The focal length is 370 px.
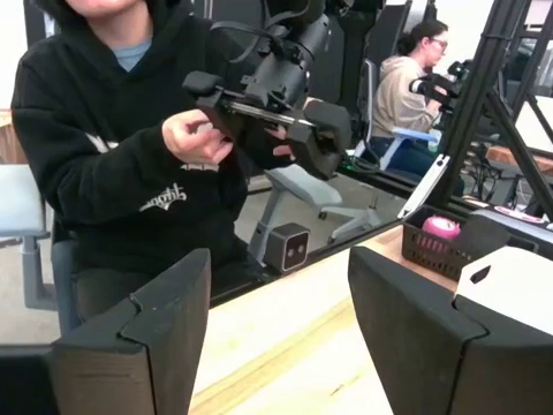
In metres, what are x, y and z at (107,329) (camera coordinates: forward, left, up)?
(0.061, 0.028, -0.020)

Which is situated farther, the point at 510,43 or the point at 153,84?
the point at 510,43

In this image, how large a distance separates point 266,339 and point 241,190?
315mm

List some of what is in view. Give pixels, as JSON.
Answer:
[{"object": "hand-held controller", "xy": [266, 110]}]

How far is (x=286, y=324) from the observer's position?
1.280 ft

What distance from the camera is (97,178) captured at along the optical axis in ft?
1.556

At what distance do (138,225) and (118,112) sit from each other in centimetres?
16.8

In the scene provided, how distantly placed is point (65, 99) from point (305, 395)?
0.475 metres

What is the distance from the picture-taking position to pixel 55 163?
0.501 meters

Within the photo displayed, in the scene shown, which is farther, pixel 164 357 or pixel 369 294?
pixel 369 294

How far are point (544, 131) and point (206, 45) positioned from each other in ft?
5.345

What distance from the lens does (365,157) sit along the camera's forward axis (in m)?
0.930

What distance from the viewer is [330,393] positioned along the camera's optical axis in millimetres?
321

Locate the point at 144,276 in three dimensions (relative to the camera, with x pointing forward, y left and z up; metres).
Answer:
(0.590, 0.211, -0.110)

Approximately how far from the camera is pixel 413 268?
524mm

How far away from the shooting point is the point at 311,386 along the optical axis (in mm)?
324

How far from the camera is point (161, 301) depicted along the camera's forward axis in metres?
0.071

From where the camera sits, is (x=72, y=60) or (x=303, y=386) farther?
(x=72, y=60)
